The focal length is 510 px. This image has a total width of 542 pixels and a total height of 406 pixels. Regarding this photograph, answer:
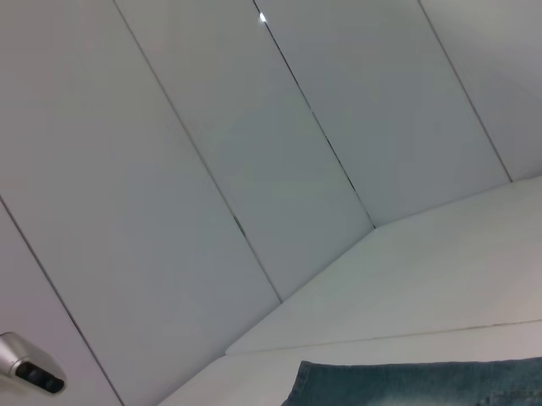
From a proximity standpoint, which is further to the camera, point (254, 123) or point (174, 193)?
point (254, 123)

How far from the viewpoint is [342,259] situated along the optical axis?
1.21 metres

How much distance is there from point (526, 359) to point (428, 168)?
787 millimetres

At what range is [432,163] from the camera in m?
1.16

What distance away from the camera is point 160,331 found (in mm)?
952

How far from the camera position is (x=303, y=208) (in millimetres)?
1220

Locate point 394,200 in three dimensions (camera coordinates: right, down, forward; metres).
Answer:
(0.292, -0.013, 1.264)

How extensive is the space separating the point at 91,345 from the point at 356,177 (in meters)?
0.74

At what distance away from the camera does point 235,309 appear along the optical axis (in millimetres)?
1049

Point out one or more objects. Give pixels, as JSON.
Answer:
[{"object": "grey fitting", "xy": [30, 366]}]

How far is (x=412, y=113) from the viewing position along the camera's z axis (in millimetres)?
1147

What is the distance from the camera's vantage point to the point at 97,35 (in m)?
1.03

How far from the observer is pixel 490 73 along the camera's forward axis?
1.00 metres

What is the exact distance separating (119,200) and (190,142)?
20.9 cm

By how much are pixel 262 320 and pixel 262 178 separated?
1.052ft

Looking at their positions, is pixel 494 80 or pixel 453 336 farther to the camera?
pixel 494 80

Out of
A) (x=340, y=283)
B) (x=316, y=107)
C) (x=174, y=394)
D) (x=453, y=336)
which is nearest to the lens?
(x=453, y=336)

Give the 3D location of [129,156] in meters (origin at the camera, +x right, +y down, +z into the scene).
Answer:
(-0.285, -0.096, 1.009)
